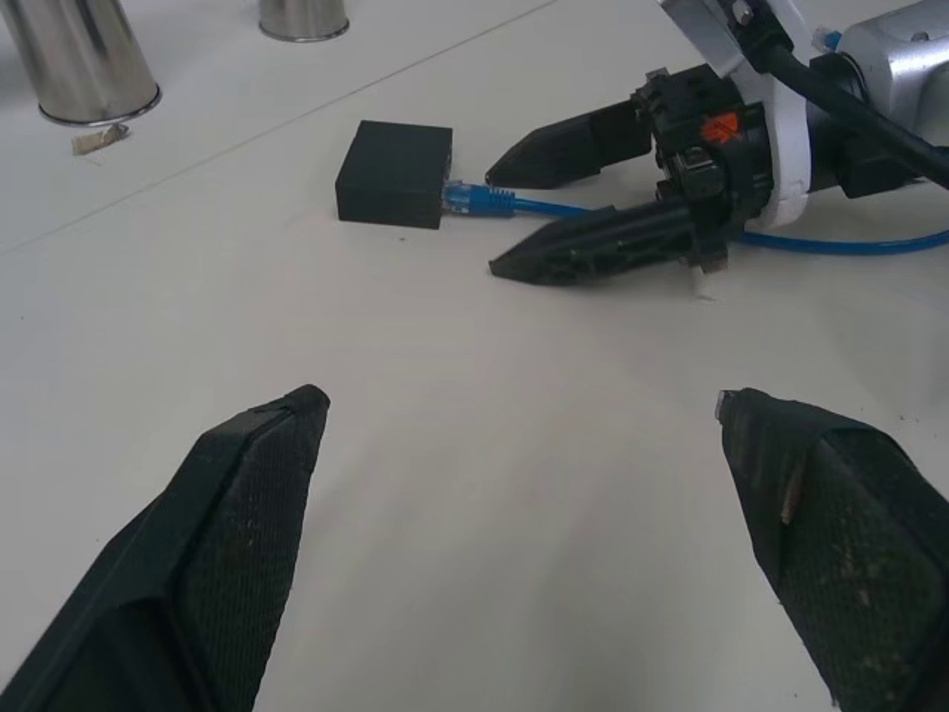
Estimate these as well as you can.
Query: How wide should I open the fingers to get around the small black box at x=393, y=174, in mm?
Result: Somewhere near 46 millimetres.
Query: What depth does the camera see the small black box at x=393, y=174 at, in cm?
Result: It's 25.3 centimetres away.
